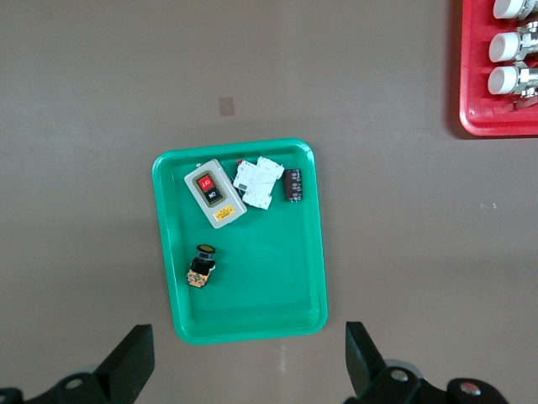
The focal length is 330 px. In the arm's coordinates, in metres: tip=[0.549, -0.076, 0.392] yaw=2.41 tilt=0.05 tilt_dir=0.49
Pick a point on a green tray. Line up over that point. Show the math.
Green tray: at (252, 324)
Spot straight below the gripper: (269, 211)
Gap right in the image ~ -0.034 m
Gap up in the image ~ -0.197 m
Image right, in the arm's axes = (cos(yaw), sin(yaw)) = (cos(2.41), sin(2.41)) = (-0.744, 0.668)
Image up, in the arm's axes = (-sin(yaw), cos(yaw)) = (-0.668, -0.744)
Move = gap right * image right + gap up * image up = -0.034 * (-0.744, 0.668) + (-0.197) * (-0.668, -0.744) = (0.157, 0.124) m
Goal = tip + move = (0.549, -0.076) + (0.157, 0.124) = (0.706, 0.048) m
Distance to move = sqrt(0.157**2 + 0.124**2) = 0.200 m
Lined up already (within 0.02 m)? 0.200 >= 0.02, so no
